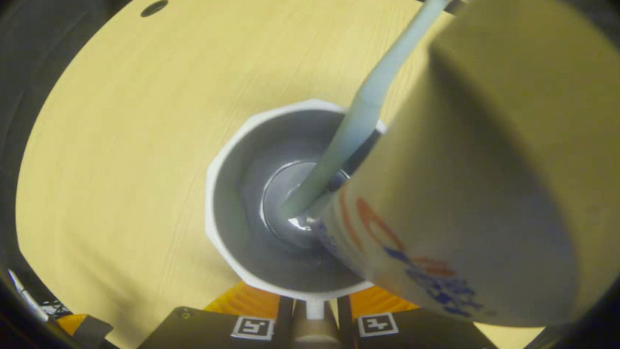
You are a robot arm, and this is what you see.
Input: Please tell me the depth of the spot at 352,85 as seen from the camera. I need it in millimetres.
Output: approximately 221 millimeters
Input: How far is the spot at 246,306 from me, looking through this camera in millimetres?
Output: approximately 76 millimeters
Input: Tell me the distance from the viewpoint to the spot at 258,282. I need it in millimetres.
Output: approximately 80 millimeters
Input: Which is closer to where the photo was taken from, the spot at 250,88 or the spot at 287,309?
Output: the spot at 287,309
